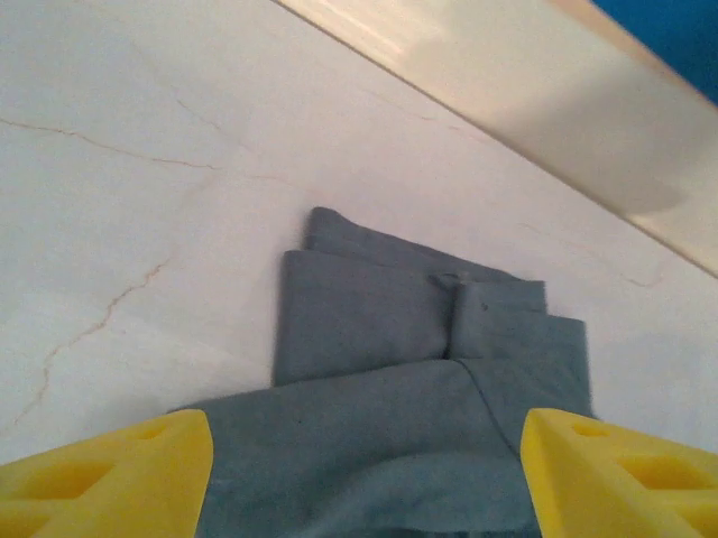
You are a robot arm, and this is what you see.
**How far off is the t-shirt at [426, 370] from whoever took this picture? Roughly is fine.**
Approx. 11 in.

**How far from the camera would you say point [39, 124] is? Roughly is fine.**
Approx. 9 in.

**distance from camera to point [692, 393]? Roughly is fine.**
Approx. 16 in.

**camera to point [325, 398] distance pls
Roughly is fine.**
Approx. 10 in.

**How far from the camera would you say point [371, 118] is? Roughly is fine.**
Approx. 13 in.

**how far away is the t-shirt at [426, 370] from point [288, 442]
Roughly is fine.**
Approx. 4 in.

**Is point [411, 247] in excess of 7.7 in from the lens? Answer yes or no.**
Yes.

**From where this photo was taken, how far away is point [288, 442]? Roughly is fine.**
Approx. 9 in.

